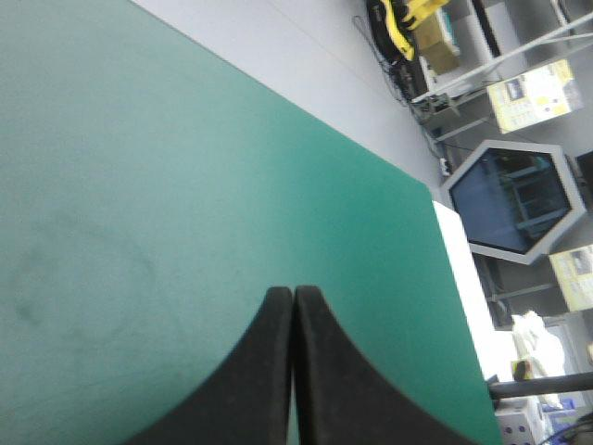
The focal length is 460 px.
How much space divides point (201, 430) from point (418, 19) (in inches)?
148.87

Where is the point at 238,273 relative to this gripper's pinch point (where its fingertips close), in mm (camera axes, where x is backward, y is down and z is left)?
(-285, 34, 49)

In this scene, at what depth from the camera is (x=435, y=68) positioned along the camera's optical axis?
3630mm

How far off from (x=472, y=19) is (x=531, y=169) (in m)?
1.327

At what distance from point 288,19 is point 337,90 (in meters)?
0.452

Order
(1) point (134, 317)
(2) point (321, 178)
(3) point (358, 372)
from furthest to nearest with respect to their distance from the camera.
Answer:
(2) point (321, 178)
(1) point (134, 317)
(3) point (358, 372)

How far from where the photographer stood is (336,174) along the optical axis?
2.081ft

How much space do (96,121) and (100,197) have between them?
5.9cm

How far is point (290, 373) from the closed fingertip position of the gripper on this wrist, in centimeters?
2.7

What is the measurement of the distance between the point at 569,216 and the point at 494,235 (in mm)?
444

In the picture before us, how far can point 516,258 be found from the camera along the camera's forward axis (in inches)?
116.41

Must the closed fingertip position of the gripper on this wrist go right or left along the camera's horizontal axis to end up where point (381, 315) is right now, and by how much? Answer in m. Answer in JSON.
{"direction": "right", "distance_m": 0.114}

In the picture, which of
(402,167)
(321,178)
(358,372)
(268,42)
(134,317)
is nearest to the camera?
(358,372)

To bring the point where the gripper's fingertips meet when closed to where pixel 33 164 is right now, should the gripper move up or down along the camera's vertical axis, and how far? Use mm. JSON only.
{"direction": "up", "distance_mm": 53}

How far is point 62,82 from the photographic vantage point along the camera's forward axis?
32.5cm

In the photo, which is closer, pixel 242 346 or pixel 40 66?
pixel 242 346

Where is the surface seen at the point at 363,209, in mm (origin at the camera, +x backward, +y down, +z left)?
(-671, 14, -104)

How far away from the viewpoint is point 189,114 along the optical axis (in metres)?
0.424

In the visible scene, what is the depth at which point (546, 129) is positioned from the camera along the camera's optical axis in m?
3.247

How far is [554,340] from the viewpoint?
4.567 feet

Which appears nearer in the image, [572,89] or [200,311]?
[200,311]

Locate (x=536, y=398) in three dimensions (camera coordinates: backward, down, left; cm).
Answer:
(-110.6, 47.5, -58.3)

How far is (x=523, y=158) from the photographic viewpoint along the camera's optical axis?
3.086m

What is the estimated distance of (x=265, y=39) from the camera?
2054mm

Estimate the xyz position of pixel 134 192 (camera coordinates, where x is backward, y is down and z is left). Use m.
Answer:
(-0.343, -0.005, 0.118)

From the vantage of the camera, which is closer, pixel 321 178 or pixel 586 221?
pixel 321 178

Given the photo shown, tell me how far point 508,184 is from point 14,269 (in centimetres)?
327.0
